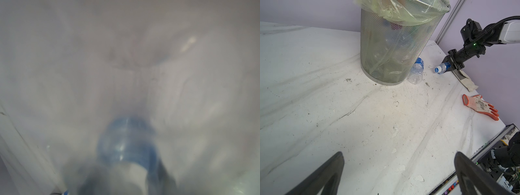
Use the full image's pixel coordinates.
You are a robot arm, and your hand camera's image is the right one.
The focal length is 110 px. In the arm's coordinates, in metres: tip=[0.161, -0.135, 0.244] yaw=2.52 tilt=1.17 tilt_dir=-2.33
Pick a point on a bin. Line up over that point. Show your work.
Bin: at (393, 50)
Spot straight below the gripper: (367, 180)
Gap right in the picture ≈ 0.008 m
Gap up in the picture ≈ 0.285 m
Picture right, in the arm's axes = (cos(yaw), sin(yaw)) = (cos(2.52), sin(2.52)) = (-0.813, 0.582)
Picture up, in the arm's axes = (-sin(yaw), cos(yaw)) = (-0.582, -0.813)
Move = gap right × picture right + gap up × picture up = 0.008 × (-0.813, 0.582) + 0.285 × (-0.582, -0.813) = (-0.172, -0.227) m
Target = tip + move = (0.161, -0.135) + (-0.172, -0.227) = (-0.011, -0.362) m
Distance to move = √((-0.172)² + (-0.227)²) = 0.285 m
Lined up before moving (within 0.02 m)? 0.285 ≥ 0.02, so no
